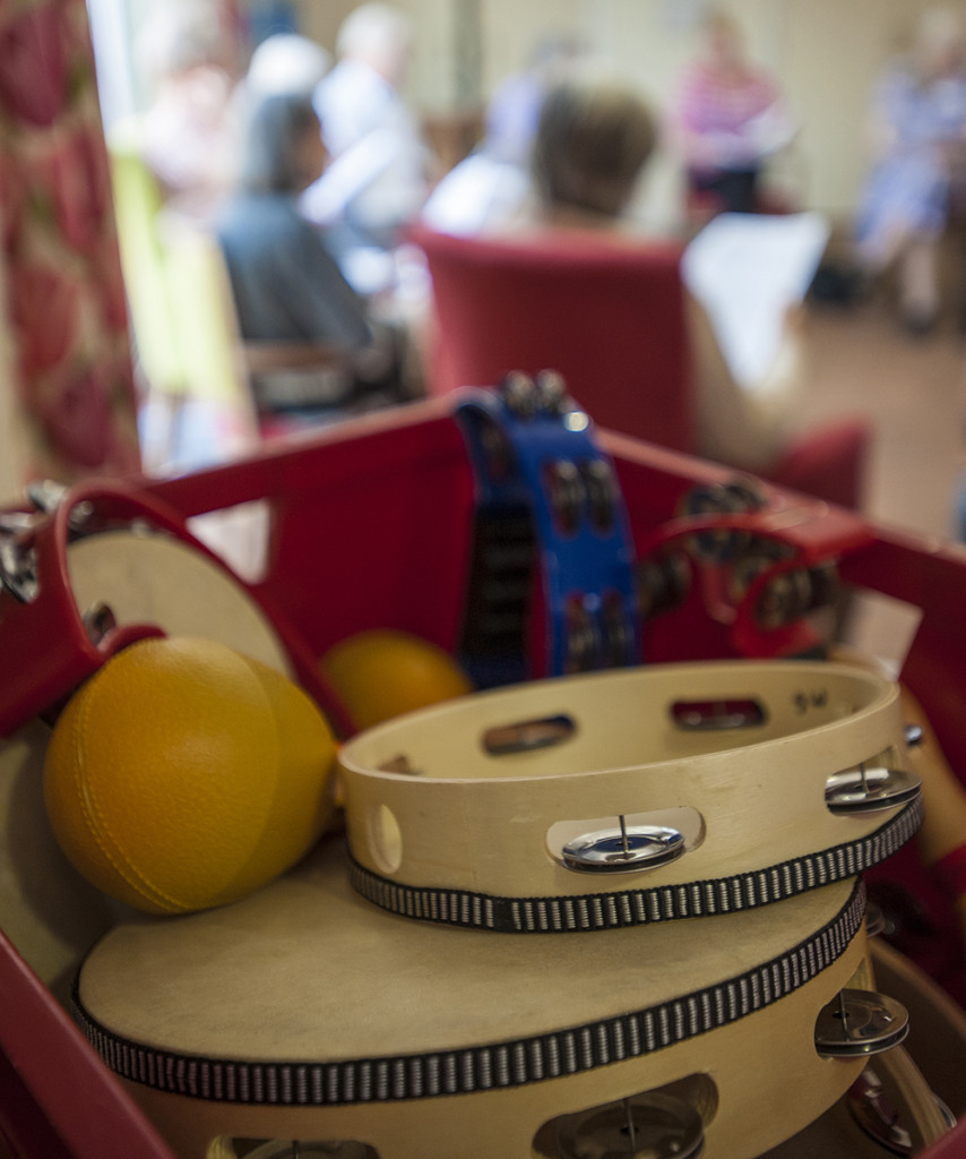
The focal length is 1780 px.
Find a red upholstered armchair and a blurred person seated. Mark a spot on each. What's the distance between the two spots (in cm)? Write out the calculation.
Red upholstered armchair: at (600, 342), depth ≈ 288.7 cm
Blurred person seated: at (723, 360), depth ≈ 294.5 cm
Offset in the image plane ≈ 20.8 cm
Depth offset = 294.5 - 288.7 = 5.8 cm
Straight-line distance = sqrt(offset in the image plane^2 + depth offset^2) = sqrt(20.8^2 + 5.8^2) = 21.6 cm
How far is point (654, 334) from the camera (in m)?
2.834
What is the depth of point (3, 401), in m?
2.197
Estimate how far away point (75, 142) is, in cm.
219.4
